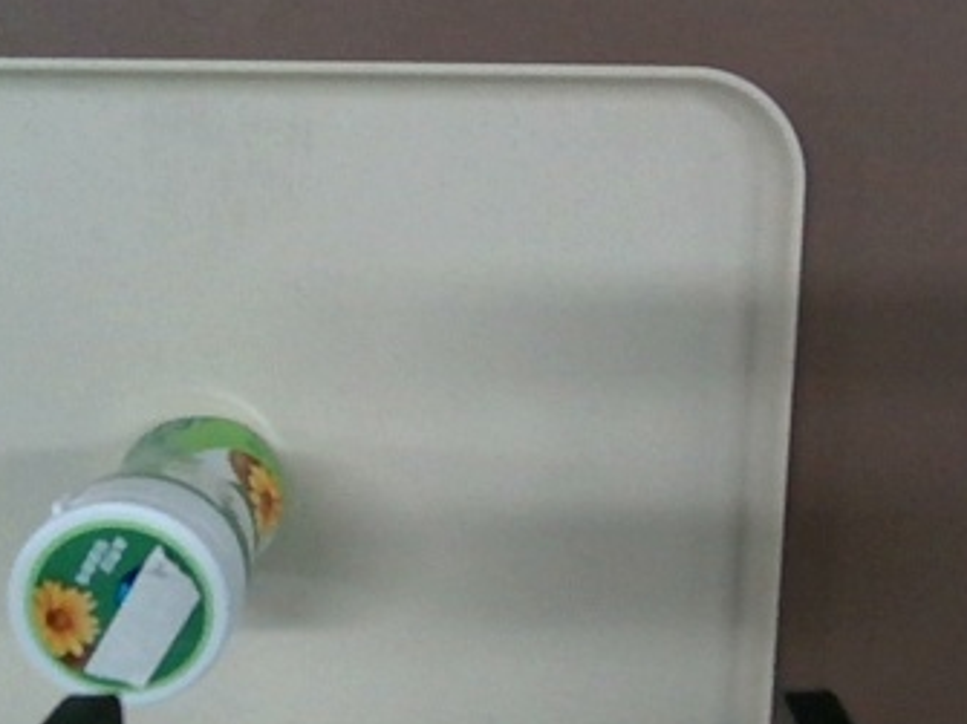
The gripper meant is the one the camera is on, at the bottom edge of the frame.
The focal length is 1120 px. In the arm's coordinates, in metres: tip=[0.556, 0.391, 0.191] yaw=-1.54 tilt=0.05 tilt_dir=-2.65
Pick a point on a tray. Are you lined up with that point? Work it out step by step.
Tray: pixel (544, 318)
Where the gripper would land: (485, 381)
Error right in the picture ≈ 0.019 m
Error up in the picture ≈ 0.019 m
Picture right, in the arm's axes = (cos(yaw), sin(yaw)) = (cos(-1.54), sin(-1.54)) = (0.031, -1.000)
Picture up, in the arm's axes = (-sin(yaw), cos(yaw)) = (1.000, 0.031)
Move = error right * picture right + error up * picture up = 0.019 * (0.031, -1.000) + 0.019 * (1.000, 0.031) = (0.020, -0.018) m
Goal = tip + move = (0.556, 0.391) + (0.020, -0.018) = (0.576, 0.373) m
Length of the move = sqrt(0.020^2 + (-0.018)^2) = 0.027 m
Lined up (within 0.02 m)? 0.027 >= 0.02, so no
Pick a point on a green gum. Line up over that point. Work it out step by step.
Green gum: pixel (142, 586)
Where the gripper would land: (485, 381)
Error right in the picture ≈ -0.082 m
Error up in the picture ≈ -0.030 m
Picture right, in the arm's axes = (cos(yaw), sin(yaw)) = (cos(-1.54), sin(-1.54)) = (0.031, -1.000)
Picture up, in the arm's axes = (-sin(yaw), cos(yaw)) = (1.000, 0.031)
Move = error right * picture right + error up * picture up = -0.082 * (0.031, -1.000) + (-0.030) * (1.000, 0.031) = (-0.033, 0.081) m
Goal = tip + move = (0.556, 0.391) + (-0.033, 0.081) = (0.523, 0.472) m
Length of the move = sqrt((-0.033)^2 + 0.081^2) = 0.087 m
Lined up before the move (within 0.02 m)? 0.087 >= 0.02, so no
